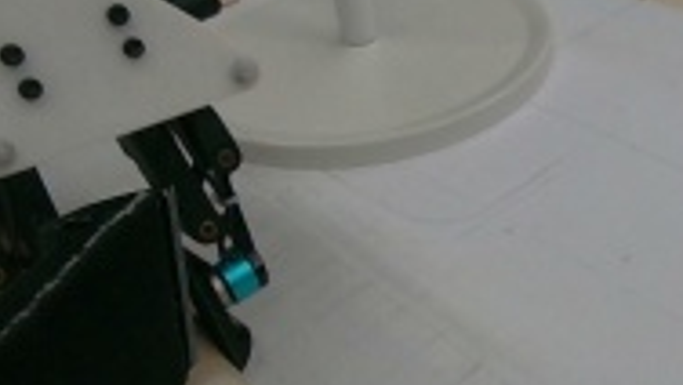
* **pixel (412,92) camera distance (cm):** 37.7
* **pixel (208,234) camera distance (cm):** 24.9
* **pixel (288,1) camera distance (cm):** 48.7
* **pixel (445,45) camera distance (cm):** 41.0
